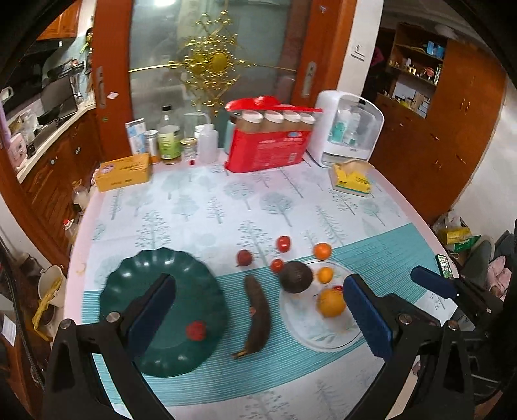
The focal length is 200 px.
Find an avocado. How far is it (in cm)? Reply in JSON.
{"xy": [296, 277], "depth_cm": 32.4}
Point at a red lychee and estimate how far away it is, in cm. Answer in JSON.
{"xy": [196, 330], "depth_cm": 25.6}
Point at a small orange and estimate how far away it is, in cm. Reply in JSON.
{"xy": [324, 275], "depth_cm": 36.4}
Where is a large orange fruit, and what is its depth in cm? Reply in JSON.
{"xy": [330, 303], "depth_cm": 30.3}
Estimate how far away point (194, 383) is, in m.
0.22
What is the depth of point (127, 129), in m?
0.50
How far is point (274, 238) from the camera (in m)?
0.44
